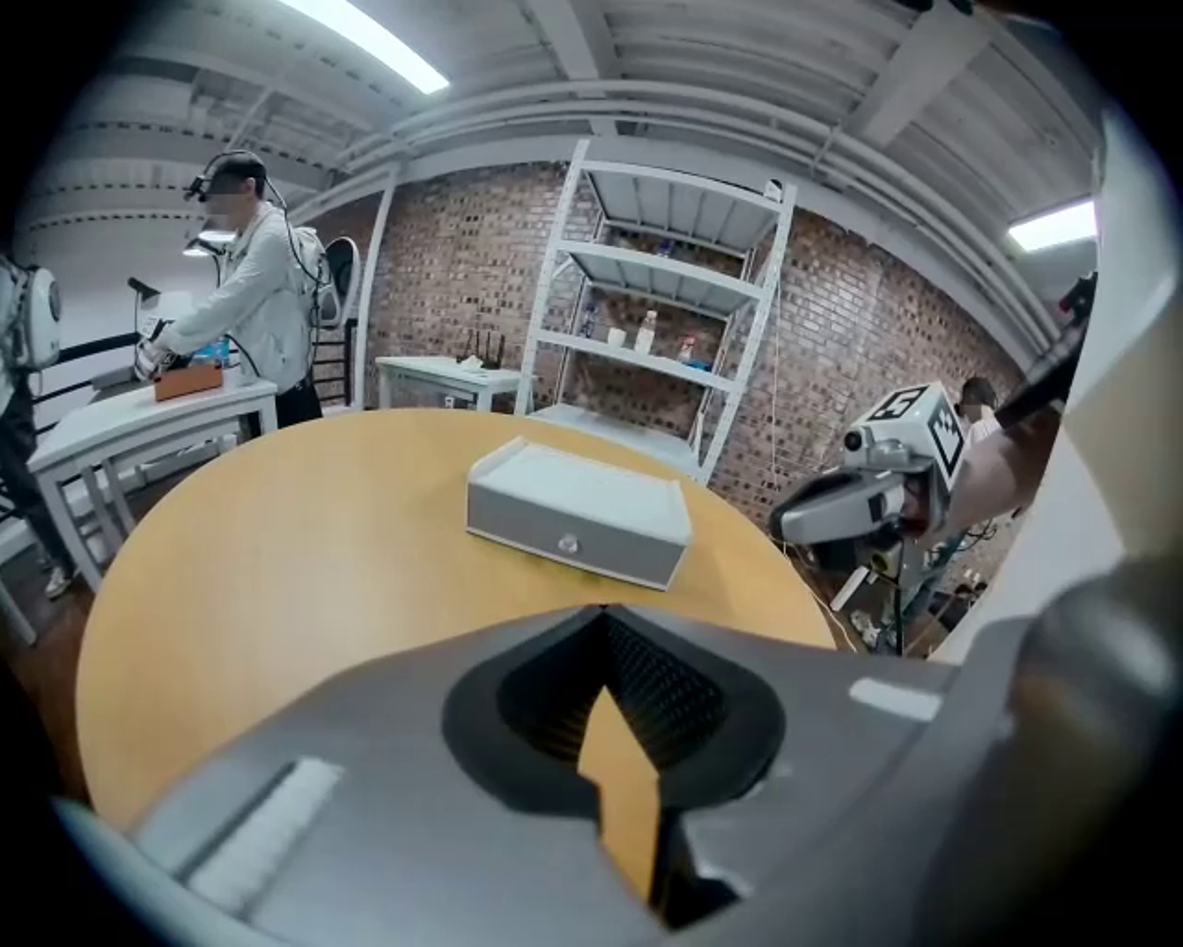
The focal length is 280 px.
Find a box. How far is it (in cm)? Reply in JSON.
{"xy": [579, 516], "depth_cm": 29.0}
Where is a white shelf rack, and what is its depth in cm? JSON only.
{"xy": [638, 354], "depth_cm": 116.6}
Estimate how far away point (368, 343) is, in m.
2.654
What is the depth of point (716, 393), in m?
1.695
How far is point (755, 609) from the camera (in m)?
0.312
